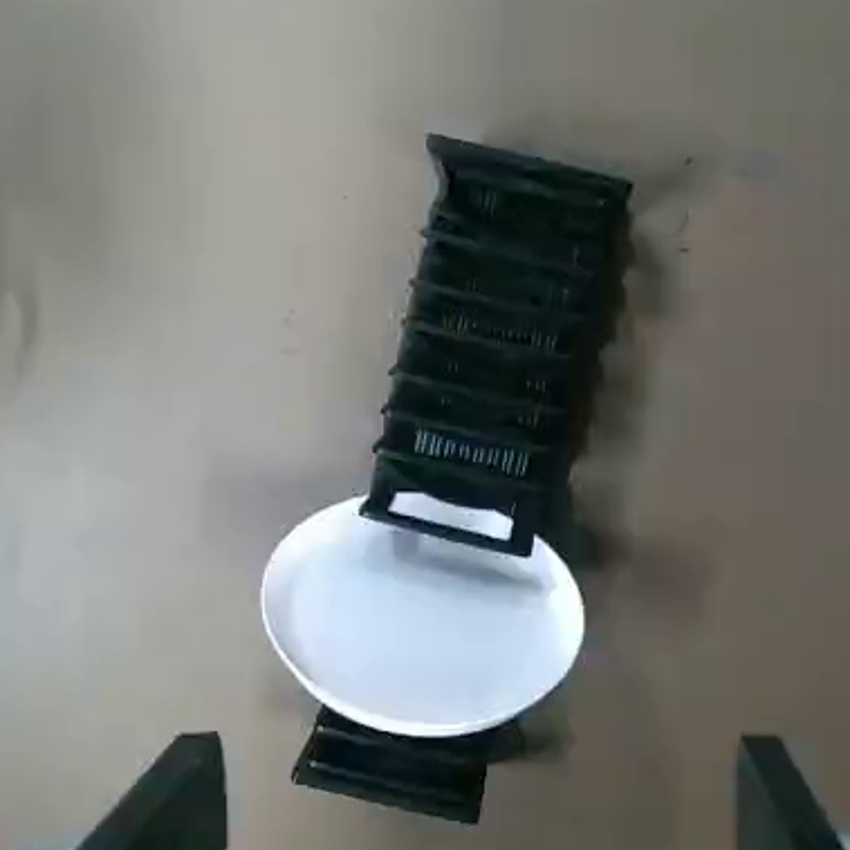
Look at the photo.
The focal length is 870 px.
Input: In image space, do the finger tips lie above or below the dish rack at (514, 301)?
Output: In the picture, the finger tips are below the dish rack at (514, 301).
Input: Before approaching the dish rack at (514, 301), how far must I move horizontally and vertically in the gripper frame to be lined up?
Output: Move 1 centimeter left and 9 centimeters up.
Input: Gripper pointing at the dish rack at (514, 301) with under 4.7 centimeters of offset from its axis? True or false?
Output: false
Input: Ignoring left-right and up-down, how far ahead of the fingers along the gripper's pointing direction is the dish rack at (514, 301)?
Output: Around 40 centimeters to go.
